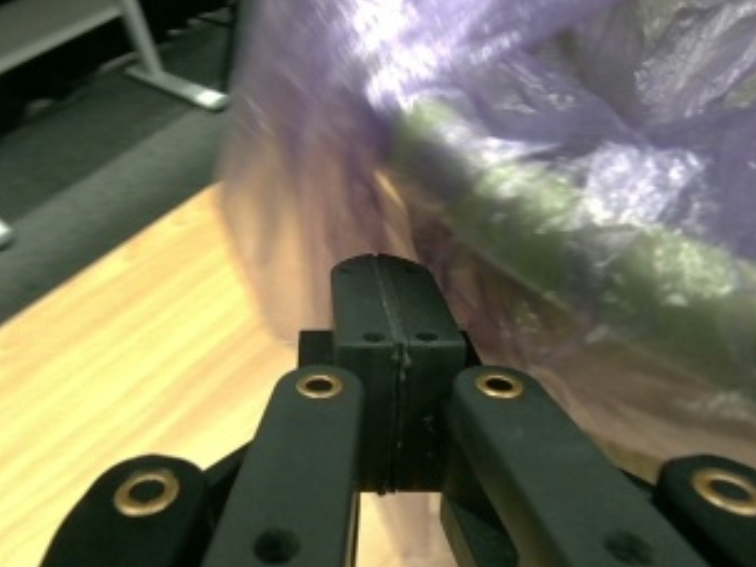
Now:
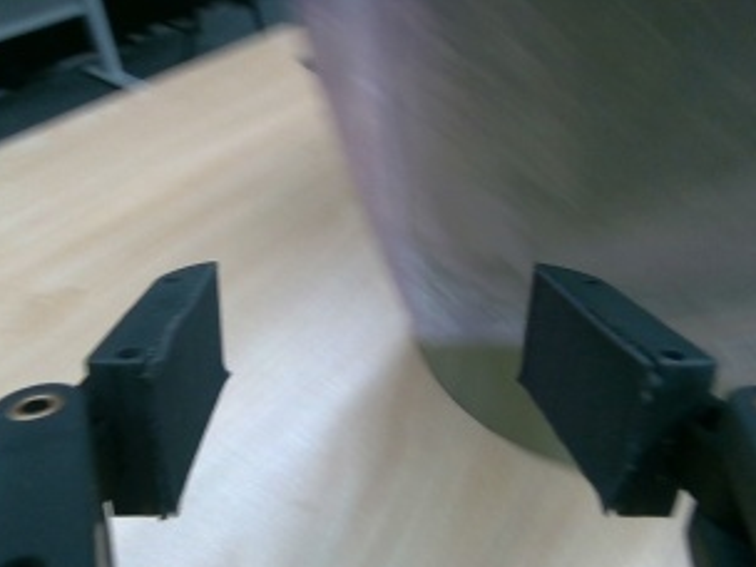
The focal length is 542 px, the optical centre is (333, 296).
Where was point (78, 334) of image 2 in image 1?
out of view
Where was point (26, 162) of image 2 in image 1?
[111, 297]
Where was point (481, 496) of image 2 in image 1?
out of view
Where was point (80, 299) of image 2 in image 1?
hidden
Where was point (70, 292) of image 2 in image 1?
hidden
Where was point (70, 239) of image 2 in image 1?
[177, 419]
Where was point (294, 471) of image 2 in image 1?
out of view
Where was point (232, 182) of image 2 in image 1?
hidden
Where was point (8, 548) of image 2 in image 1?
on the gripper
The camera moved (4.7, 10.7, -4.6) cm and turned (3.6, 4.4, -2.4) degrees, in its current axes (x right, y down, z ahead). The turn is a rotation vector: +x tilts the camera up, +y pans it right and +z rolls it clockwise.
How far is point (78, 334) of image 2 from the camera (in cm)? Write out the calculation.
Same point in image 1: out of view, so can't triangulate
Depth by eye ≈ 25.6 cm
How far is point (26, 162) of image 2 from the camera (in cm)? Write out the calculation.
Same point in image 1: (111, 297)
Lens distortion: small
Without the rotation = (111, 297) rotated by (-3.6, -4.4, 2.4) degrees = (60, 321)
Parallax in y = 321 − 162 = 159 px
Pixels from centre = 321 − 296 = 25 px
Depth = (focal length × move down − pixels from centre × move ahead) ÷ parallax = (542 × 10.7 − 25 × (-4.6)) ÷ 159 = (5799.4 − (-115)) ÷ 159 = 5914.4 ÷ 159 = 37.2 cm
